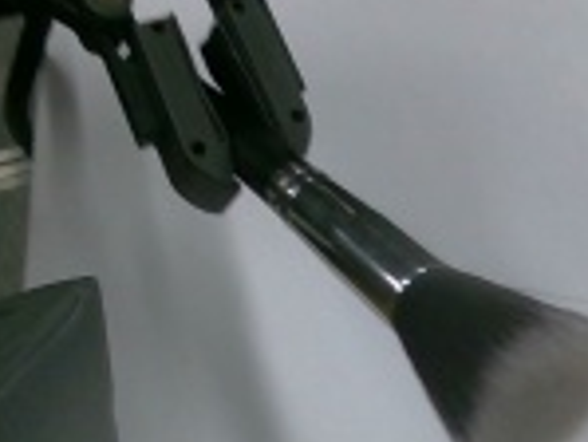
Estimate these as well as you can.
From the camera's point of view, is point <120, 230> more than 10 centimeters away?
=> Yes.
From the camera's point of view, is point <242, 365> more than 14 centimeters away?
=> Yes.
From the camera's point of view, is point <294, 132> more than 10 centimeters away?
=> Yes.
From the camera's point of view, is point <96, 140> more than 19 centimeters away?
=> Yes.
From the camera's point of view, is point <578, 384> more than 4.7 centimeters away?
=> Yes.
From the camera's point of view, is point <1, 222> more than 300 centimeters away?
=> No.
